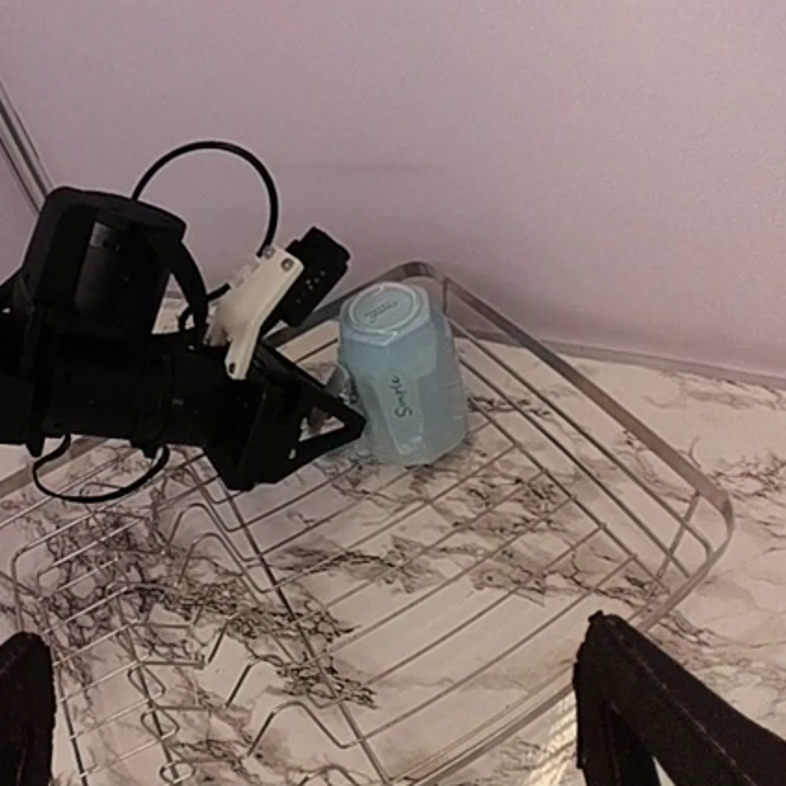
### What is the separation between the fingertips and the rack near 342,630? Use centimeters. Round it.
The rack near 342,630 is 32 centimeters away.

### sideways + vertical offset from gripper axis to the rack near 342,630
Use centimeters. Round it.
To center the rack near 342,630 on the tool axis, the gripper moves 2 centimeters to the right and 25 centimeters down.

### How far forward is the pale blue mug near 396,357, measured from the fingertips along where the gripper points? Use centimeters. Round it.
29 centimeters forward.

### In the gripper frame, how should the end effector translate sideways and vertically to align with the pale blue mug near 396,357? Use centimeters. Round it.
To center the pale blue mug near 396,357 on the tool axis, the gripper moves 6 centimeters to the right and 9 centimeters down.

